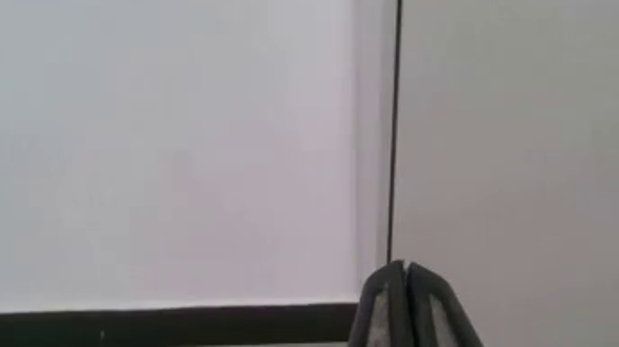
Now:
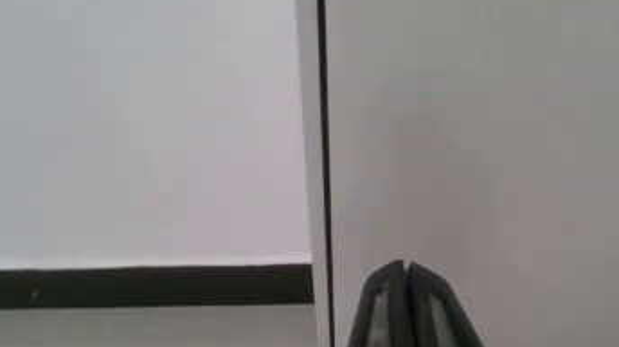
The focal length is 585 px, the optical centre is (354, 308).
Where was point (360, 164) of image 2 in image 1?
[427, 178]
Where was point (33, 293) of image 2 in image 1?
[107, 332]
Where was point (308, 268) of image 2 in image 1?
[352, 307]
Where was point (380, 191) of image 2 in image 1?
[440, 199]
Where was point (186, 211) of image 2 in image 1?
[247, 255]
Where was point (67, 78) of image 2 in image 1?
[163, 144]
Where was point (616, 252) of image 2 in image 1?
[614, 248]
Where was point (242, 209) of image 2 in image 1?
[294, 253]
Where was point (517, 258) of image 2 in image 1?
[540, 253]
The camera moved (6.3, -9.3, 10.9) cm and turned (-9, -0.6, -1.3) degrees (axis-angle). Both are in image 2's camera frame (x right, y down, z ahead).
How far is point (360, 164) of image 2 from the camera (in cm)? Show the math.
Match in image 1: (427, 178)
Lens distortion: small
Without the rotation = (427, 178) rotated by (9, 0.6, 1.3) degrees = (441, 79)
Shift in y = 79 - 164 = -85 px
Pixels from centre = 79 - 308 = -229 px
Depth = (focal length * move down - pixels from centre * move ahead) / shift = (585 * (-9.3) - (-229) * 10.9) / (-85) = (-5440.5 - (-2496.1)) / (-85) = -2944.4 / (-85) = 34.6 cm
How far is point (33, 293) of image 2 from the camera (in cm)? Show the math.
Match in image 1: (107, 332)
Lens distortion: small
Without the rotation = (107, 332) rotated by (9, 0.6, 1.3) degrees = (113, 234)
Shift in x = 113 - 33 = 80 px
Pixels from centre = 113 - 354 = -241 px
Depth = (focal length * move right - pixels from centre * move ahead) / shift = (585 * 6.3 - (-241) * 10.9) / 80 = (3685.5 - (-2626.9)) / 80 = 6312.4 / 80 = 78.9 cm
